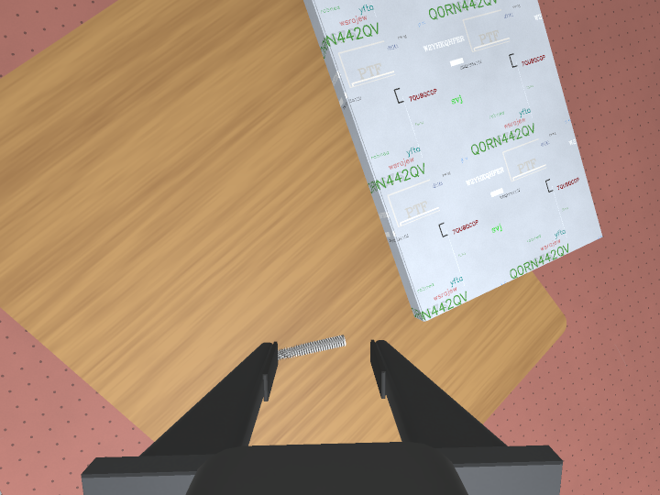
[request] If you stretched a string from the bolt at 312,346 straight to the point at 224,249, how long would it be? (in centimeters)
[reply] 8.5 centimeters
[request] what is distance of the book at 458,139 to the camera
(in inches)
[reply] Roughly 8.9 inches from the viewpoint.
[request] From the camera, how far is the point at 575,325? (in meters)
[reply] The depth is 0.273 meters.
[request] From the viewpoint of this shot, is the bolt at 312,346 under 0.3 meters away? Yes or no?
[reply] Yes
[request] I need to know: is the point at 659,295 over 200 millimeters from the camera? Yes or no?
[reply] Yes
